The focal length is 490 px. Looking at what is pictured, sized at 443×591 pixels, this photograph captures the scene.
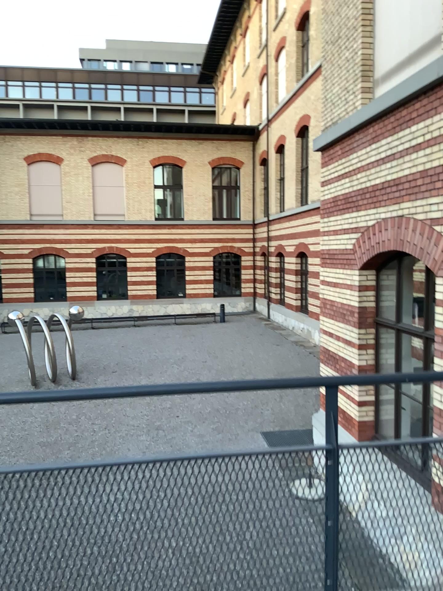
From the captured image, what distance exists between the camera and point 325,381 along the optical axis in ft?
4.81

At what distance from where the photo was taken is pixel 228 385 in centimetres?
133

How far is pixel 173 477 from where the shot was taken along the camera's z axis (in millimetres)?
1438

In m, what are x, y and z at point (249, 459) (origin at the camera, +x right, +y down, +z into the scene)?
(0.09, 0.51, 1.47)

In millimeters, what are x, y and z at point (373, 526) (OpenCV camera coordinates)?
(484, 749, 1542)

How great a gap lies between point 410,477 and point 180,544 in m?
0.74

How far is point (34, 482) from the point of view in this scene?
138cm

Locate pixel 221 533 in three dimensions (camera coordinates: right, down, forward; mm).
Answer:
(3, 734, 1470)

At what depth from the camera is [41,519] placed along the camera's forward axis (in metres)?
1.39

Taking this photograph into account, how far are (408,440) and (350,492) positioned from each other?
240mm

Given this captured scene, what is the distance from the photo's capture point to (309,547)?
152 cm

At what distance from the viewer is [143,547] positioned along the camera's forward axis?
144 centimetres

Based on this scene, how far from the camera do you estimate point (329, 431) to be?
4.90ft

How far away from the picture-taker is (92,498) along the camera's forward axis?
4.60ft
